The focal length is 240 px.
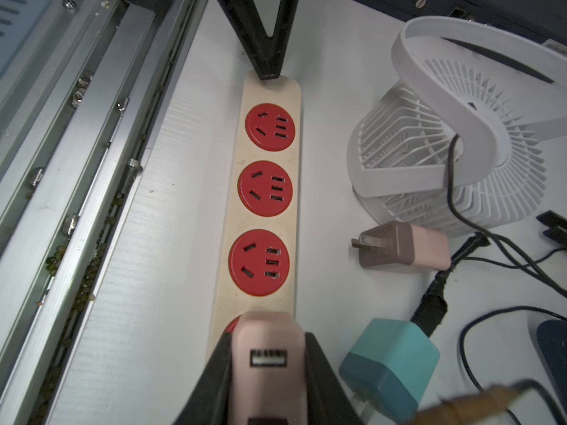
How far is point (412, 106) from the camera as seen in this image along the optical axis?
0.168 metres

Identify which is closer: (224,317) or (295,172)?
(224,317)

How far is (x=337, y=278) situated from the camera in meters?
0.185

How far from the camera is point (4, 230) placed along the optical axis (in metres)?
0.131

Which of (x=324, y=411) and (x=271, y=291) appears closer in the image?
(x=324, y=411)

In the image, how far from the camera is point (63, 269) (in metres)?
0.134

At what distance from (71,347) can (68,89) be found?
165 millimetres

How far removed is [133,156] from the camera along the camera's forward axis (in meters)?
0.170

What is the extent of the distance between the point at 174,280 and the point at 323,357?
0.114m

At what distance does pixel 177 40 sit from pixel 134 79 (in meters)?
0.056

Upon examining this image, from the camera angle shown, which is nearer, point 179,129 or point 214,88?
point 179,129

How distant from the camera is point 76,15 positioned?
18.0 centimetres

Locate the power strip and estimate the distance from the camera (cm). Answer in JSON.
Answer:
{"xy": [265, 223], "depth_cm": 14.9}

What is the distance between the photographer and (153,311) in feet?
0.470

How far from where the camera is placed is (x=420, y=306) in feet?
0.544

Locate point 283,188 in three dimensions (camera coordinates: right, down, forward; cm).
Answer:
(-0.1, -1.5, 15.9)

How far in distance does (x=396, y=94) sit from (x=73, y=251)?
9.21 inches

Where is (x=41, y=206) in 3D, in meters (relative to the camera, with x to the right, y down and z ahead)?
(-0.153, -0.003, 0.139)

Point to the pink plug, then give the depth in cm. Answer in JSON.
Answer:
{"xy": [267, 339], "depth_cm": 7.5}
